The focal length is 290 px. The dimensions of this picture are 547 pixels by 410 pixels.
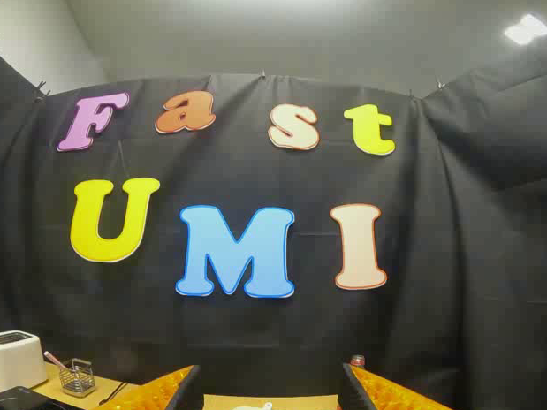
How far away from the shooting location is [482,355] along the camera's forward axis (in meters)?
0.53

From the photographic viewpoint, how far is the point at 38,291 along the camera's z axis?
2.342ft

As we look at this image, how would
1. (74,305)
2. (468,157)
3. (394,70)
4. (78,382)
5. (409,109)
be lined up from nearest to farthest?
(78,382), (74,305), (468,157), (409,109), (394,70)

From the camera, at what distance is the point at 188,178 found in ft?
3.04

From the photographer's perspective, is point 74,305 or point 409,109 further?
point 409,109

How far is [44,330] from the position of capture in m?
0.66

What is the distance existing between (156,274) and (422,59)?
89.66 inches

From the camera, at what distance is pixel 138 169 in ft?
3.06

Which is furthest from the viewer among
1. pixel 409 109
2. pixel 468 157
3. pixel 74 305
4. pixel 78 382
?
pixel 409 109

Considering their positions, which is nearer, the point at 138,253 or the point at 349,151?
the point at 138,253

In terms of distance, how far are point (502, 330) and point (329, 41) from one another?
2.31m

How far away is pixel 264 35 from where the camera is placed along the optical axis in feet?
6.59

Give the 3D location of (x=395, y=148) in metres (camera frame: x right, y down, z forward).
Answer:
(0.494, -0.282, 1.076)

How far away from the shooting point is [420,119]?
3.756 feet

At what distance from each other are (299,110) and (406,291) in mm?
880

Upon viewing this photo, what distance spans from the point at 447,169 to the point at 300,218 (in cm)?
62.4

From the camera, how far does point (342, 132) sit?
1082 millimetres

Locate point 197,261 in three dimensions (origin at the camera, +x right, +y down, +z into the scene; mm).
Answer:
(-229, 186, 812)

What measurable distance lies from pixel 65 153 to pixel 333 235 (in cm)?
111.4

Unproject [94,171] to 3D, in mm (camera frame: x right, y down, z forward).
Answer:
(-667, -171, 919)

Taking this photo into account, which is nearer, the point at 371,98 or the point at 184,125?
the point at 184,125

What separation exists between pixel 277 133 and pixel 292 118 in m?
0.12

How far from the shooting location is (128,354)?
679 millimetres
